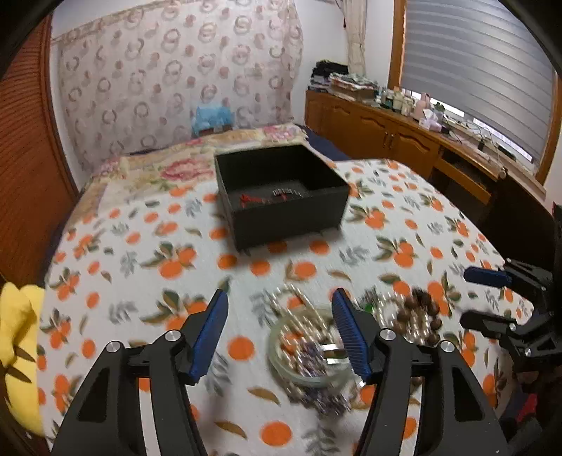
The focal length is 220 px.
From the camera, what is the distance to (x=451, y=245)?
0.798 feet

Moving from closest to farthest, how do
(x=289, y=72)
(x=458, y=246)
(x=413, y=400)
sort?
(x=413, y=400) → (x=458, y=246) → (x=289, y=72)

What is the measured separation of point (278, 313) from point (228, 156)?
20.6 cm

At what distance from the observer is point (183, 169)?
948mm

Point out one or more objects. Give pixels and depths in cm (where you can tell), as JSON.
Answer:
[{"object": "silvery bracelet", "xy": [288, 192]}, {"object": "orange-print cloth", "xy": [140, 246], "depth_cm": 21.9}, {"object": "pale green bangle", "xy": [306, 354]}]

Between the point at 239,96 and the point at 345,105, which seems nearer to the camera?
the point at 345,105

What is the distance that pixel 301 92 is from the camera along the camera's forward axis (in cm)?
188.2

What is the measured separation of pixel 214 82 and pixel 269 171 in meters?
1.876

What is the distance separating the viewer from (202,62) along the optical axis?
4.335ft

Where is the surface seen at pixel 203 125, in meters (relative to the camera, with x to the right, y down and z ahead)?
(-0.690, -1.018, 1.653)

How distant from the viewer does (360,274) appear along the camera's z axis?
207 mm

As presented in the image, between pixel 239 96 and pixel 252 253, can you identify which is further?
pixel 239 96

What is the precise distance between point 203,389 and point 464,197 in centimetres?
178.8

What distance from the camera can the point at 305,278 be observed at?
20.3 cm

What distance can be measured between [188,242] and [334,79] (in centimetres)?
193.1

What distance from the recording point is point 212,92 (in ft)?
5.152

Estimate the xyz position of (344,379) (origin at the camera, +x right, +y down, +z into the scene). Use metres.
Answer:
(0.048, 0.106, 0.133)

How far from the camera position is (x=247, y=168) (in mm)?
288
